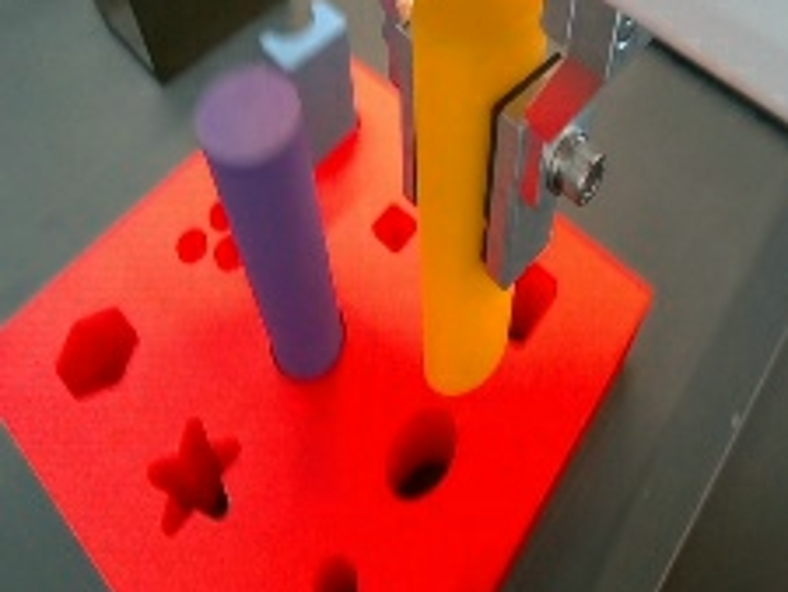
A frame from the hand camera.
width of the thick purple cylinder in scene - 1.1 inches
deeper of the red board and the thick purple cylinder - The red board
